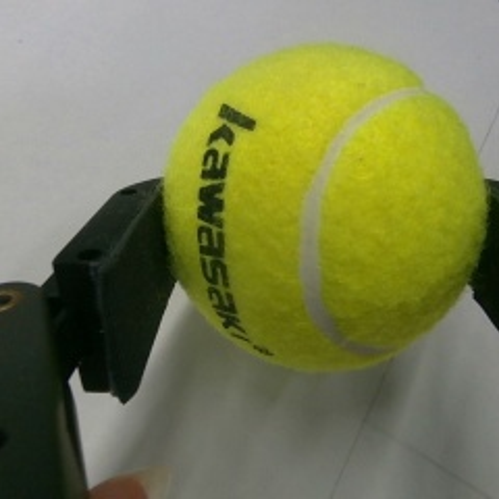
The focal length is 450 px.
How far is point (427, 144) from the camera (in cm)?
6.8
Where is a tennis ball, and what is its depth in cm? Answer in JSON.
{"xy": [325, 192], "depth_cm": 6.4}
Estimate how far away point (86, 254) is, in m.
0.073
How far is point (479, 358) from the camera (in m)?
0.143
